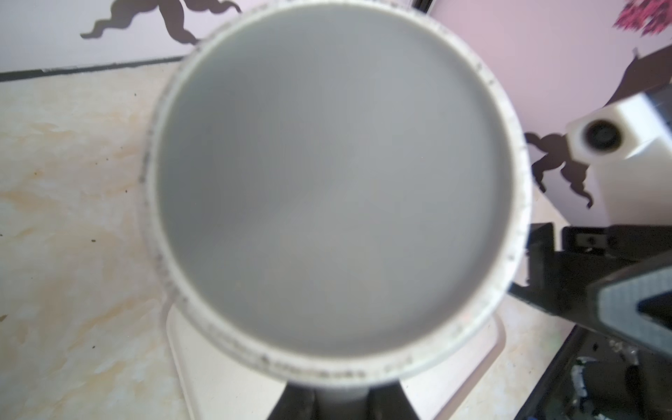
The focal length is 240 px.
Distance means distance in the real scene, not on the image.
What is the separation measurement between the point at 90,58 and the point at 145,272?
0.368 meters

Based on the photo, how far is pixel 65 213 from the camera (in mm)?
279

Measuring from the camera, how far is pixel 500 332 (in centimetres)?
34.5

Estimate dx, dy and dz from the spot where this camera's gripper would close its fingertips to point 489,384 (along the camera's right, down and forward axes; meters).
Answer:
(0.201, 0.181, 0.221)

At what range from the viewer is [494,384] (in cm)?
31.7

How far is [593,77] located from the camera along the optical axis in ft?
1.474

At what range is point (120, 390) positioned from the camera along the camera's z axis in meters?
0.228

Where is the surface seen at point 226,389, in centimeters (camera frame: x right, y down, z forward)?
(-11.9, 18.5, 24.5)

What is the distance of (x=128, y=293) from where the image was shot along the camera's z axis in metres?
0.262

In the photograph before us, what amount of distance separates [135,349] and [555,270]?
0.397 m

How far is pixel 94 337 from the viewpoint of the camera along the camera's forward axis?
0.784ft

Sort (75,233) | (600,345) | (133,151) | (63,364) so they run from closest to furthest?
(63,364) → (75,233) → (133,151) → (600,345)

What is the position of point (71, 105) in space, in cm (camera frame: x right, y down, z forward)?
(-39.0, -12.8, 33.9)

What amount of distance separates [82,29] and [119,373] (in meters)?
0.465

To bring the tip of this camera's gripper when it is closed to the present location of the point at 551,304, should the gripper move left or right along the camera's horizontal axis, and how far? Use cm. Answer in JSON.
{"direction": "right", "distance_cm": 16.3}

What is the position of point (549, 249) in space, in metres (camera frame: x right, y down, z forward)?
(0.164, 0.037, 0.184)

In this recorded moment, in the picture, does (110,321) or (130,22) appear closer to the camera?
(110,321)

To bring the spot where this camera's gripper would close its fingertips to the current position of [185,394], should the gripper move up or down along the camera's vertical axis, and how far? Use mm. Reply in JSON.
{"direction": "down", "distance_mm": 130}

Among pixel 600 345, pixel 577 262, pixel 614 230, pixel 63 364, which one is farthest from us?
pixel 600 345

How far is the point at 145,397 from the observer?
0.753 ft

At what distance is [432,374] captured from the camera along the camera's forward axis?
30.0 cm

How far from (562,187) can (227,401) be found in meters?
0.737

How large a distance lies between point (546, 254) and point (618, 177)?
6.5cm

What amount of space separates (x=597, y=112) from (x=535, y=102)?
0.502 metres

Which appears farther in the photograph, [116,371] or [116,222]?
[116,222]

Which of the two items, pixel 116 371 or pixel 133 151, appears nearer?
pixel 116 371

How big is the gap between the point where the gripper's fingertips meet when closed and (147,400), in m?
0.266
